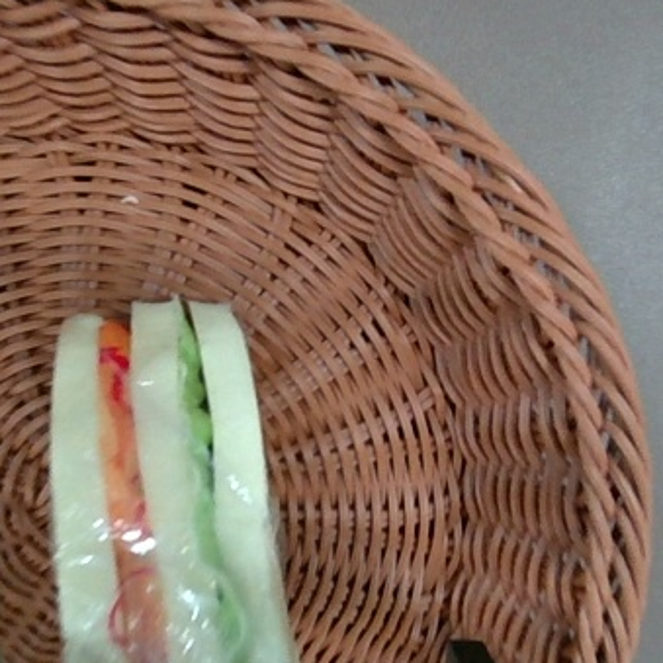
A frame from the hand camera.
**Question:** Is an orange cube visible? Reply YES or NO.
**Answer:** NO

**Question:** From the camera, how far is the sandwich at (173, 597)? Give it in m.
**Answer:** approx. 0.173 m

